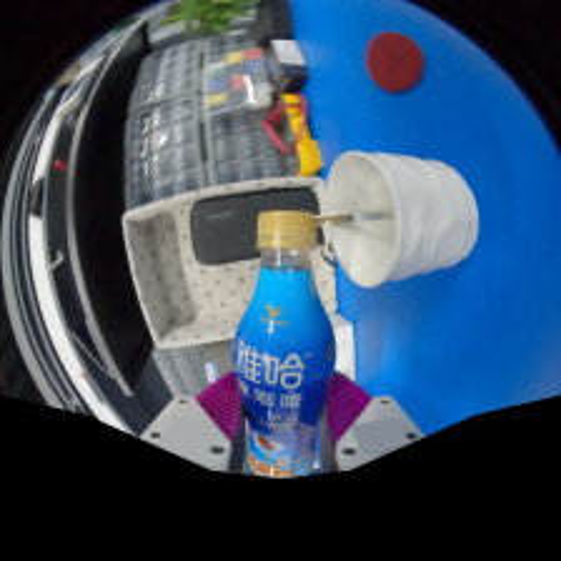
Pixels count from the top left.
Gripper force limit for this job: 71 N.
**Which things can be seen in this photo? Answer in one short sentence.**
There is a drink bottle held in a gripper, a white cup, a dotted bin with a dark item in it, a dark red disc, clear drawers, a yellow and red item and a green plant.

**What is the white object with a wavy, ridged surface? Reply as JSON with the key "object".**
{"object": "cup"}

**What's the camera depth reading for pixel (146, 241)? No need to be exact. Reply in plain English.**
It's 350 millimeters away.

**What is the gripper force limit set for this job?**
71 N

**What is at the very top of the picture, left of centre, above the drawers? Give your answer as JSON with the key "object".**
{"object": "green plant"}

